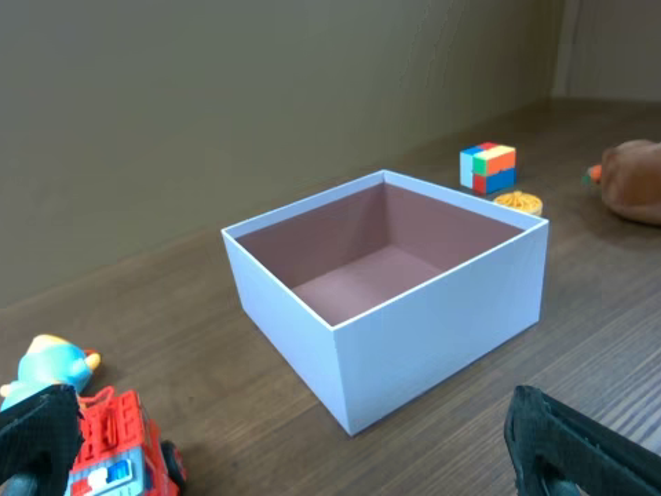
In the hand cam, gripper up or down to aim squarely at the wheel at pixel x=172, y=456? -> down
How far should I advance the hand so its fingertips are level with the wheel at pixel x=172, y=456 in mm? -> 119 millimetres
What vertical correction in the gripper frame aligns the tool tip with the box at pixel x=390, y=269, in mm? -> down: 151 millimetres
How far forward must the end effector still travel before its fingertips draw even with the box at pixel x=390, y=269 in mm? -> 338 millimetres
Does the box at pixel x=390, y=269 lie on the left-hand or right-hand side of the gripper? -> right
